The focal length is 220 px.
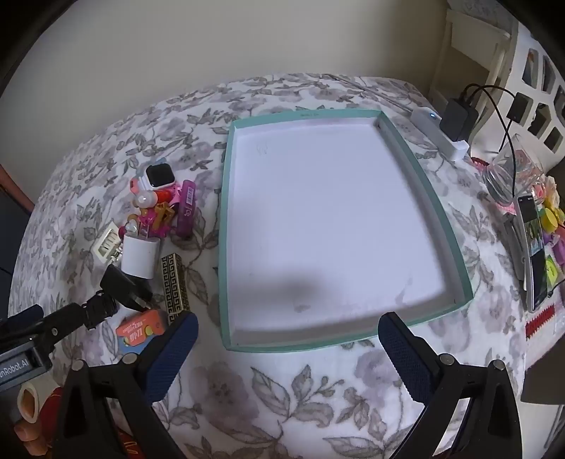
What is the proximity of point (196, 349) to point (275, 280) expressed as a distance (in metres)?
0.104

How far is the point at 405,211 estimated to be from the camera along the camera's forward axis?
0.221 m

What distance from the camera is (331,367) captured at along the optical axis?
16.7cm

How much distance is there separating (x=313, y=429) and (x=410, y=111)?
0.508 metres

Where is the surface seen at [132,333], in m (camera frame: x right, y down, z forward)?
(-0.157, 0.086, 0.169)

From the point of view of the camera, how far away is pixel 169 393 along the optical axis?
161 millimetres

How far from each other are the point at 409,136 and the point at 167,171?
0.367 meters

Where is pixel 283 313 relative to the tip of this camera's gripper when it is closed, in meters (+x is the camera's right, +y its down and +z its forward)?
(-0.003, 0.022, 0.060)

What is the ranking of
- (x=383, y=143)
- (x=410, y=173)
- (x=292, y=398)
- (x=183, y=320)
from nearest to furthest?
(x=183, y=320), (x=292, y=398), (x=410, y=173), (x=383, y=143)

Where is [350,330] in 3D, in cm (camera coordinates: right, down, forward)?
(5.6, 7.2, 17.8)

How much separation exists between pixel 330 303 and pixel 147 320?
0.587 ft

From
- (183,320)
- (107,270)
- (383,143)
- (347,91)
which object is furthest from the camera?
(347,91)

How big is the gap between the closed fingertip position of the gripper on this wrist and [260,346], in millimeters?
69

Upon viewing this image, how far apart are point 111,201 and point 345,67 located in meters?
0.582

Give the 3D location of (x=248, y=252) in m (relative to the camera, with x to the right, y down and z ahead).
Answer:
(-0.038, 0.004, 0.216)

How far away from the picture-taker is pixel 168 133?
13.03 inches

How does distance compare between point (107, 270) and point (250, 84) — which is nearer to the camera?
point (107, 270)

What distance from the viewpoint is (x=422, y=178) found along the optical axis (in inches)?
8.40

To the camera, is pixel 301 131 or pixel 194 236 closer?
pixel 194 236

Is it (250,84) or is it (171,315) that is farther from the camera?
(250,84)

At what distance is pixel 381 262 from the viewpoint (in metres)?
0.200

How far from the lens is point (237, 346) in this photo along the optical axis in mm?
162

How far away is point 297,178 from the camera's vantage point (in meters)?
0.250

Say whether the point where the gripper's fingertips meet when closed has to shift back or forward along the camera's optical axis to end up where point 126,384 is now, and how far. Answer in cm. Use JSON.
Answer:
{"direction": "back", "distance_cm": 8.2}

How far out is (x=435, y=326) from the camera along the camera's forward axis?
0.555 feet

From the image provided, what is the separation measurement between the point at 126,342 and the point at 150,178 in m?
0.191

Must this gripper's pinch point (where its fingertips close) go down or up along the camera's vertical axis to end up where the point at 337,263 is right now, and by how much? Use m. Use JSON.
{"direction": "up", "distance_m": 0.023}
